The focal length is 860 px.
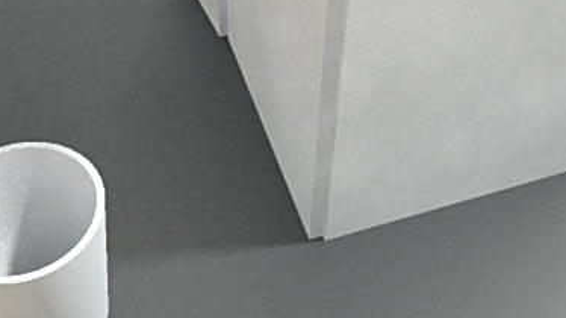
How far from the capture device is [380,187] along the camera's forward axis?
0.47m

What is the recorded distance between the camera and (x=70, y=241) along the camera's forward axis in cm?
45.9

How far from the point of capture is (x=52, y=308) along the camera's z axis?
39.9cm

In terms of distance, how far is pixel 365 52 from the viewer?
0.38 meters

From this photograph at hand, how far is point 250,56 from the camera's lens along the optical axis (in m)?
0.53

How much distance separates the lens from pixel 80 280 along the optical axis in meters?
0.40

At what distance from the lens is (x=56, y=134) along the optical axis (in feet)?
1.77

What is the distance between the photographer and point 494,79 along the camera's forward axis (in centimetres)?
42.8
